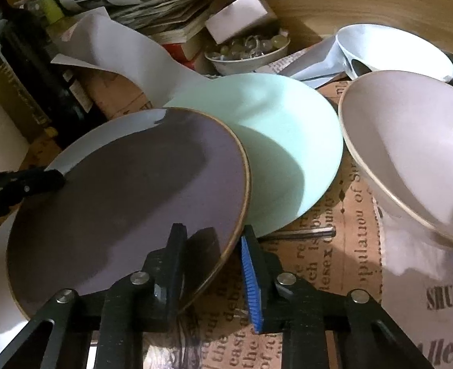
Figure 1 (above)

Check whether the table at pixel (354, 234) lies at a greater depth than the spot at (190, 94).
No.
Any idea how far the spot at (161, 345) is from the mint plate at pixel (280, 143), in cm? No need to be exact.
Around 17 centimetres.
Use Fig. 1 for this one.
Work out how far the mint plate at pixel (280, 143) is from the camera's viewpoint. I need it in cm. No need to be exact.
Around 20 centimetres.
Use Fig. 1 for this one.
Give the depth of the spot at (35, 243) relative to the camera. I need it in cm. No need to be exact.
Around 15 centimetres.
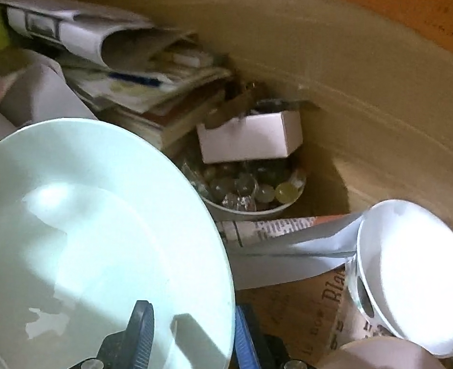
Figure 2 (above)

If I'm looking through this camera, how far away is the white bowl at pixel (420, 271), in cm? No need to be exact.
Around 26 centimetres.
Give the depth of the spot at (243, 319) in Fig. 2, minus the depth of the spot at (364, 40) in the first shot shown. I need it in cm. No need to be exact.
-14 centimetres.
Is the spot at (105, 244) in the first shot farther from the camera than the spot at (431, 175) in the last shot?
No.
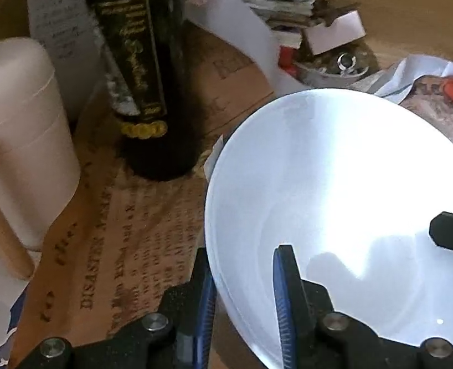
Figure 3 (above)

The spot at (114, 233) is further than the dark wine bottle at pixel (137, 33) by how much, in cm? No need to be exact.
Around 6 centimetres.
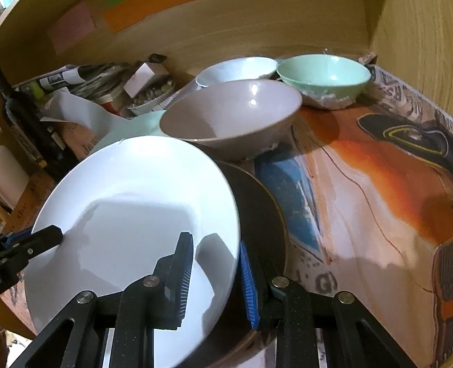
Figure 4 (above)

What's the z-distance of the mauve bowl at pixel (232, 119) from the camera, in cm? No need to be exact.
Around 29 centimetres.
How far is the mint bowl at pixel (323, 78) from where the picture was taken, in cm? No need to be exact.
Around 32 centimetres.
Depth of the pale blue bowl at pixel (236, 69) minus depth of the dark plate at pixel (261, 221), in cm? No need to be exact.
Around 24 centimetres.
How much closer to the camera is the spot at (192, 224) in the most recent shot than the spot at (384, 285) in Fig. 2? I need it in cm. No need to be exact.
12 centimetres.
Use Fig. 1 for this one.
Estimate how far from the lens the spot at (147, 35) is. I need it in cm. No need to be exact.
Around 22 centimetres.
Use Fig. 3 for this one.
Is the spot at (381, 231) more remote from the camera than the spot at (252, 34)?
No.
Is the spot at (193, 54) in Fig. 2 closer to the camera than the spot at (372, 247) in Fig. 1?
No.
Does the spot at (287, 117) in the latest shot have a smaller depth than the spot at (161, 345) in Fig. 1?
No.
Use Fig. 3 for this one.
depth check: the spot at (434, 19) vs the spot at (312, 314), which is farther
The spot at (434, 19).
